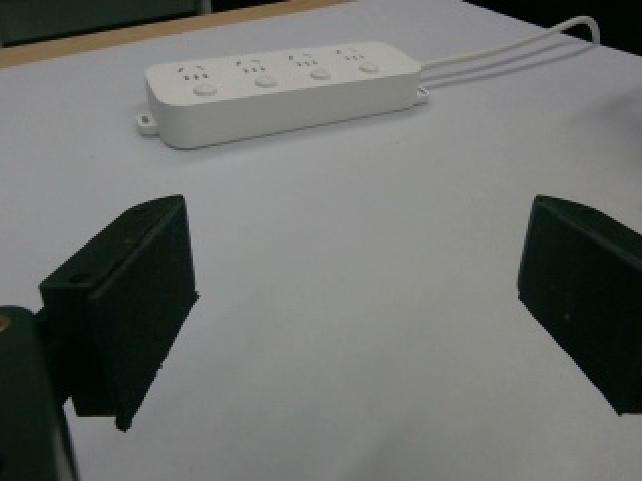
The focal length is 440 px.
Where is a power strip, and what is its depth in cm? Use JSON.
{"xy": [285, 91], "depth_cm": 29.2}
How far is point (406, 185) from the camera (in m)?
0.280
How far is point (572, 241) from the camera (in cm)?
8.7
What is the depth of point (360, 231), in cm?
24.4
